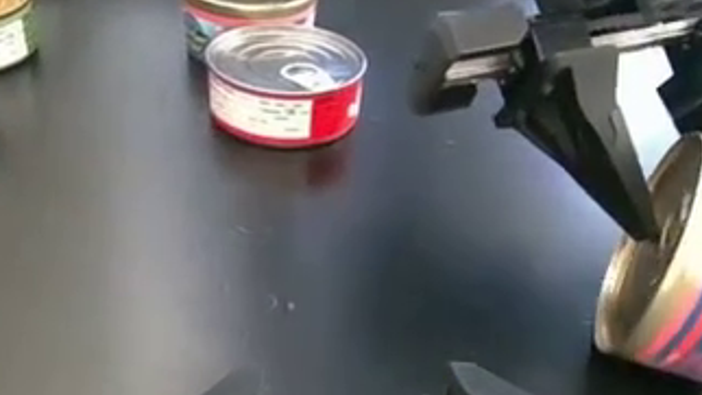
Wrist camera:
Question: What depth would a depth sensor at the camera report for the spot at pixel column 127, row 245 in cm?
Answer: approx. 30.2 cm

Question: Give me the depth of the spot at pixel column 46, row 86. (in cm)
Answer: approx. 41.1 cm

Question: How far is the spot at pixel column 127, row 245 to the spot at pixel column 62, row 228 in cm?
Answer: approx. 3.3 cm

Question: hey which is further back, the spot at pixel column 288, row 153 or the spot at pixel column 149, row 387
Answer: the spot at pixel column 288, row 153

